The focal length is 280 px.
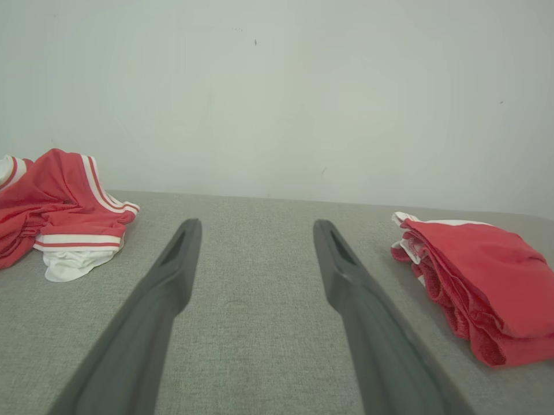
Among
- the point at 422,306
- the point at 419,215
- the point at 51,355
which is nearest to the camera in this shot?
the point at 51,355

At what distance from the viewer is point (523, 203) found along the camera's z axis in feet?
2.59

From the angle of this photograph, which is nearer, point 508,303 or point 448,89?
point 508,303

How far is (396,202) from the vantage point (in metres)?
0.73

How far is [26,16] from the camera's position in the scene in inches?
17.74

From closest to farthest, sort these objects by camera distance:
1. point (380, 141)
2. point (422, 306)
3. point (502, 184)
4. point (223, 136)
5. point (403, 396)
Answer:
point (403, 396)
point (422, 306)
point (223, 136)
point (380, 141)
point (502, 184)

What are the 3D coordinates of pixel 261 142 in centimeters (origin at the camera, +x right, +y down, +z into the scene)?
(-3.4, -14.1, 61.5)

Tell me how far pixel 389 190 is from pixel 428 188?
0.10 metres

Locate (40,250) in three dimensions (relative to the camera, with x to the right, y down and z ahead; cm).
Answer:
(-24.3, 4.4, 25.8)

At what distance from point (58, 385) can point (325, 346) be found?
195 millimetres

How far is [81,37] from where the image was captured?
0.48 meters

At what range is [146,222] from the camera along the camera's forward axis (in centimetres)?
34.5

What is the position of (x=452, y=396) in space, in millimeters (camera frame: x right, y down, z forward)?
(34, 36, 53)

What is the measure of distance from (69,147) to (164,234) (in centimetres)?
41.8

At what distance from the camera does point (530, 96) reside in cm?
66.6

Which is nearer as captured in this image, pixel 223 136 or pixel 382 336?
pixel 382 336

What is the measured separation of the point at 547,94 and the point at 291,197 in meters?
0.62

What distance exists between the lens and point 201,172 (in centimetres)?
62.2

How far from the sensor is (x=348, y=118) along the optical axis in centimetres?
62.3

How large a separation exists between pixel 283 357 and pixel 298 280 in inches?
3.37

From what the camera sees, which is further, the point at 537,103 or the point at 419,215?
the point at 537,103

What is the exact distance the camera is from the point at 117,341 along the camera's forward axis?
57 millimetres

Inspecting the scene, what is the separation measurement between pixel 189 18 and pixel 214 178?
1.014 feet
